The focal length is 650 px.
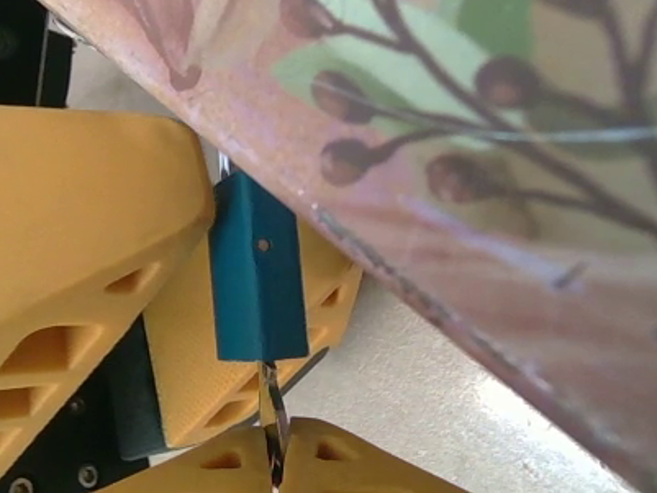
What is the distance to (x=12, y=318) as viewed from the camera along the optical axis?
0.069m

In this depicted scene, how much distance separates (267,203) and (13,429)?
4.8 centimetres

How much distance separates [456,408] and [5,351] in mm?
97

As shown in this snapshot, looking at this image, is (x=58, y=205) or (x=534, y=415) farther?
(x=534, y=415)

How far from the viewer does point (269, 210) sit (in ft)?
0.273

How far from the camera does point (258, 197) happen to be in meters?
0.082

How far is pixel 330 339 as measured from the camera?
13.5 centimetres

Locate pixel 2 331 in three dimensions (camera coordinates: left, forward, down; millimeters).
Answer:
(37, 70, 10)

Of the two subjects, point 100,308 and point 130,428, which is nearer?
point 100,308

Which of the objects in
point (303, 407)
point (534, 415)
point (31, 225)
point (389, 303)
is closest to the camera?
point (31, 225)

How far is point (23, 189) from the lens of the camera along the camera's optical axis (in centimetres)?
7.3

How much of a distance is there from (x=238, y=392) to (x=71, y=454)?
1.55 inches

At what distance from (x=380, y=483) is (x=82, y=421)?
86 millimetres

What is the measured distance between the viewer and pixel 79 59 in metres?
0.253

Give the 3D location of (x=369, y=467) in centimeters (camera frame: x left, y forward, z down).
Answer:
(-0.5, 8.0, 2.7)

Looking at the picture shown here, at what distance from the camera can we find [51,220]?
2.87 inches

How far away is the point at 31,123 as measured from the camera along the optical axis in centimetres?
7.5

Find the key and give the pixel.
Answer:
[272, 400]
